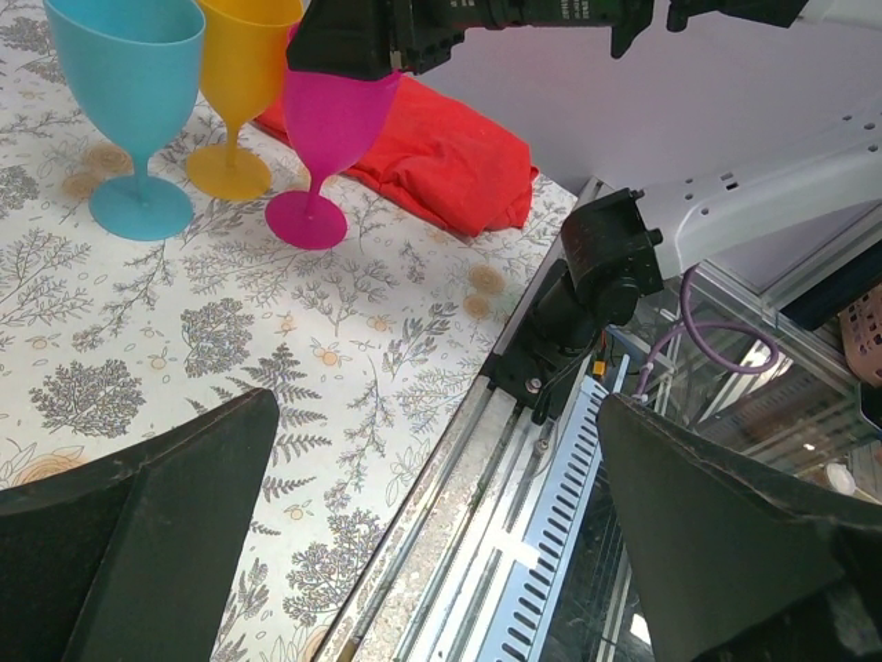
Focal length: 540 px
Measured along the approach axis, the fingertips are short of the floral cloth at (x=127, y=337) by 6.3 in.
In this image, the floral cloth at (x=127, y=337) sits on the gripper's left.
